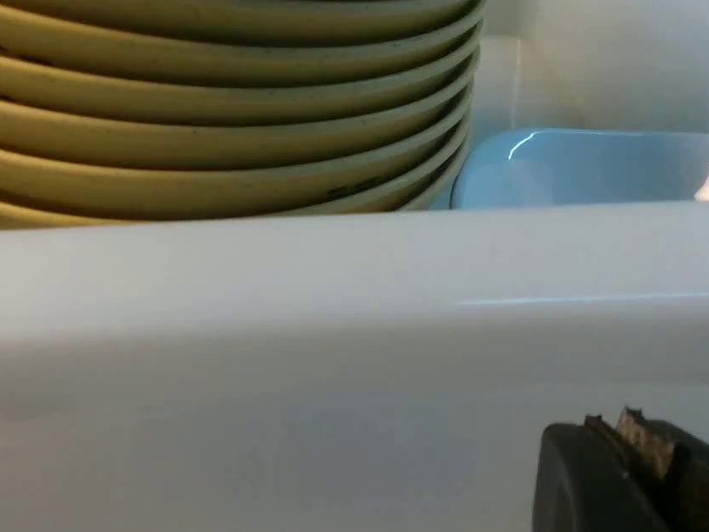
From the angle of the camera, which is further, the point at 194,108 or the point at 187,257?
the point at 194,108

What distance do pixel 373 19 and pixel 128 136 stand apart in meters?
0.071

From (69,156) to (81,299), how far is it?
0.306 ft

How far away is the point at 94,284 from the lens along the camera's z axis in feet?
0.395

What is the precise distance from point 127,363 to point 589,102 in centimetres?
42.9

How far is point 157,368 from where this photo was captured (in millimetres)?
121

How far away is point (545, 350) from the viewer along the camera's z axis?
122mm

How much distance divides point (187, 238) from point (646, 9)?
1.230 feet

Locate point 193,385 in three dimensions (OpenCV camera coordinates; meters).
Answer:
(-0.026, 0.020, 0.124)

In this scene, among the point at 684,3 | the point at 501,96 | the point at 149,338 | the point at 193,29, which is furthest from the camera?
the point at 501,96

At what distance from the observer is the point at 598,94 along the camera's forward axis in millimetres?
477

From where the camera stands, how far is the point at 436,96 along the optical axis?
23.5cm

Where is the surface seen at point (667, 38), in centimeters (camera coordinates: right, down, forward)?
(15.8, -11.5, 40.2)

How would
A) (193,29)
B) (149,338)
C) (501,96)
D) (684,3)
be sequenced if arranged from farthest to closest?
(501,96)
(684,3)
(193,29)
(149,338)

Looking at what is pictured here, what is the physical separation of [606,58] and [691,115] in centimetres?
10.8

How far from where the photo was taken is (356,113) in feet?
0.704

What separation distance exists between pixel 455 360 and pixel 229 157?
4.06 inches

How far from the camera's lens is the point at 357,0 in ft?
0.659

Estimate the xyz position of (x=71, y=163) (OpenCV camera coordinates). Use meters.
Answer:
(-0.075, -0.027, 0.200)

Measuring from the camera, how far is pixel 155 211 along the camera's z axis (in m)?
0.207

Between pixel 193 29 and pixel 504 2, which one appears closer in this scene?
pixel 193 29

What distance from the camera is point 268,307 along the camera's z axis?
4.65 inches

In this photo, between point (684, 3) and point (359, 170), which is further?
point (684, 3)
